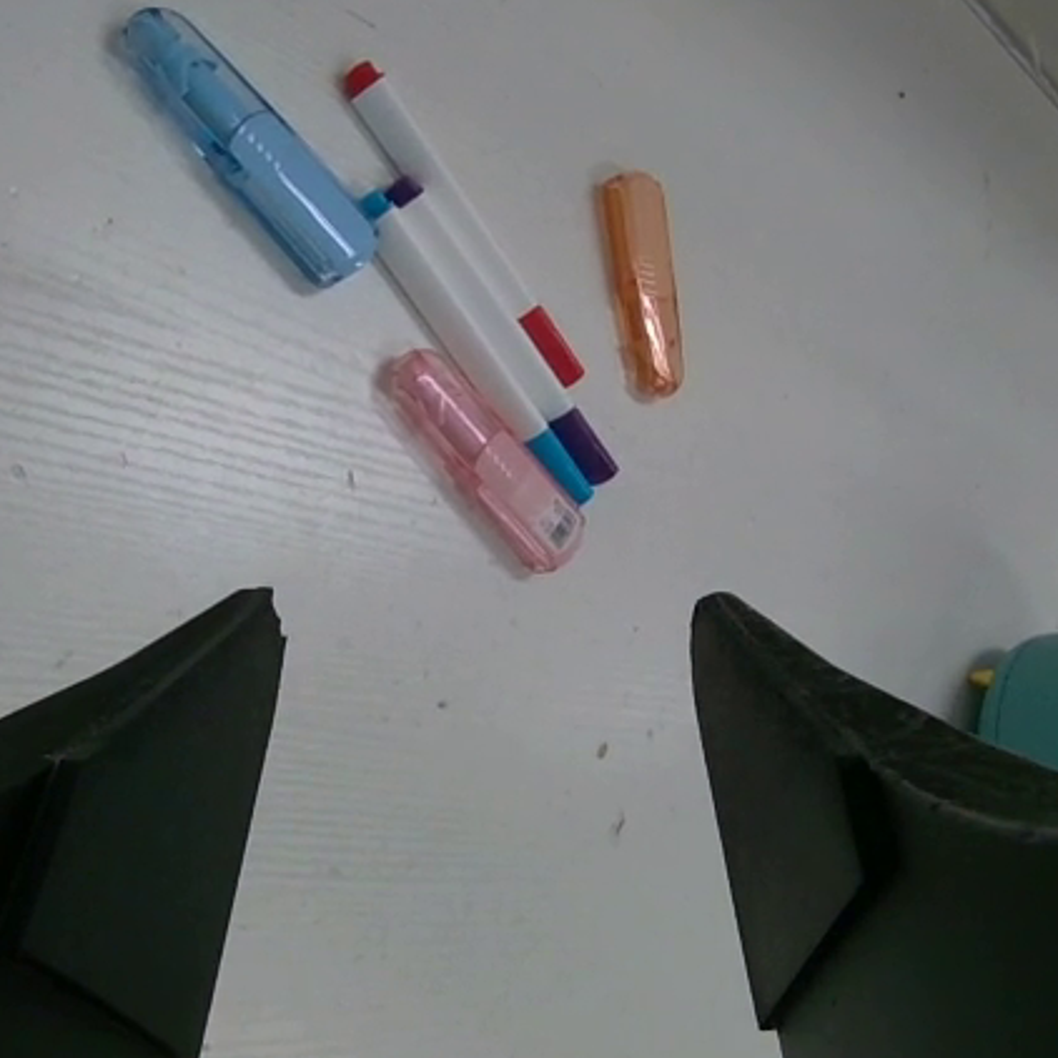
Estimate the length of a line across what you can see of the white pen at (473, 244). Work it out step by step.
Real size ≈ 12.1 cm
Endpoints: (353, 67), (568, 384)
Size in pixels = √((568 − 353)² + (384 − 67)²) = 383 px
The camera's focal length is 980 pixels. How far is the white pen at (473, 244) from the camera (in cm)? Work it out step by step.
Depth = focal length × real size ÷ size in pixels = 980 × 12.1 ÷ 383 = 31.0 cm
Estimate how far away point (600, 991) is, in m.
0.326
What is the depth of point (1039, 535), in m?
0.597
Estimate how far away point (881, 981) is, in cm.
7.3
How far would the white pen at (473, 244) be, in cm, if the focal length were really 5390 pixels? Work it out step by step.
Depth = focal length × real size ÷ size in pixels = 5390 × 12.1 ÷ 383 = 170.3 cm
